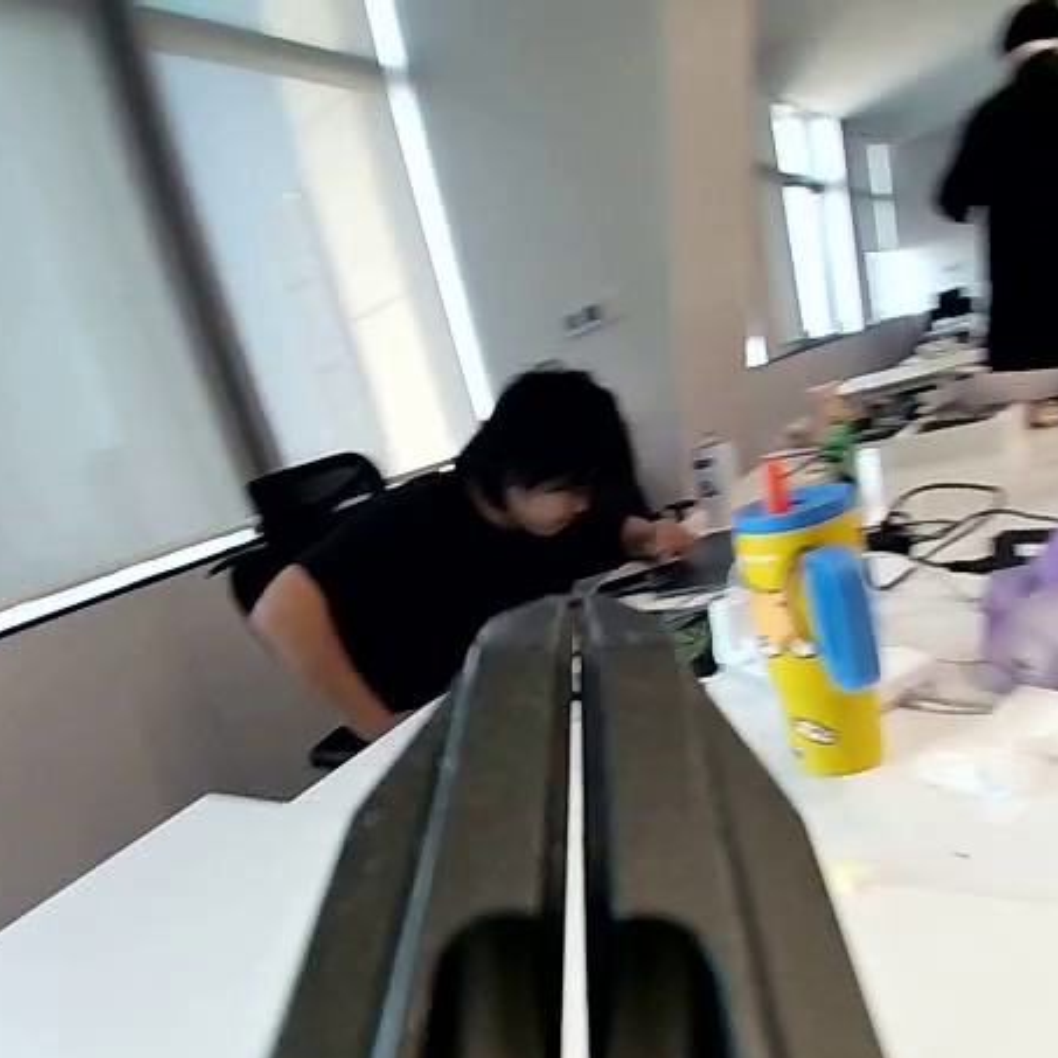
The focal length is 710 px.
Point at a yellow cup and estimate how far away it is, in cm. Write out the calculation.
Position in the image: (816, 636)
Endpoints: (792, 496), (829, 774)
Size in the image = sqrt((829 - 792)^2 + (774 - 496)^2) = 280 px
Actual size ≈ 18.7 cm
Depth = focal length * actual size / size in the image = 710 * 18.7 / 280 = 47.4 cm
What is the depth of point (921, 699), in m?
0.529
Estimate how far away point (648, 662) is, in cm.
7.5
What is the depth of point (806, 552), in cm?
43.8
